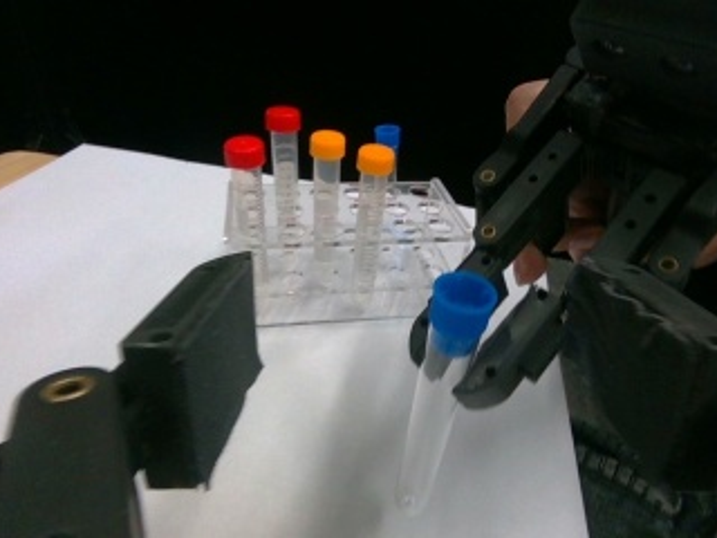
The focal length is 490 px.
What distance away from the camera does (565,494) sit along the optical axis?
246 mm

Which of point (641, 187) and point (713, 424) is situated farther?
point (641, 187)

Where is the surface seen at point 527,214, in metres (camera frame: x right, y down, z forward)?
(0.057, -0.019, 0.164)

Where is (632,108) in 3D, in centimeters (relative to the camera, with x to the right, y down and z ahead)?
(9.0, -5.3, 15.8)

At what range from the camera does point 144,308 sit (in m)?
0.34

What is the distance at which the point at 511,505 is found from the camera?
0.787 feet

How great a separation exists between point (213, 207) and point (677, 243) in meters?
0.40

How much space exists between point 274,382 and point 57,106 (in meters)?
1.36

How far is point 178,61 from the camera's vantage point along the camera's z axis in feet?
3.58

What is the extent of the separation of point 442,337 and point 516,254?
0.05m

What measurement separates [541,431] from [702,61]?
210 millimetres

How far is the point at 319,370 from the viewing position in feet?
0.99

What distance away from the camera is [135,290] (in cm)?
35.4

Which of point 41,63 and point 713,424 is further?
point 41,63

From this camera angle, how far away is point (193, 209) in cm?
45.3

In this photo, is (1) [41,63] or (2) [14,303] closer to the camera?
(2) [14,303]

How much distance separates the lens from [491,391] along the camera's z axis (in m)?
0.14

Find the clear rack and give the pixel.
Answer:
(341, 263)
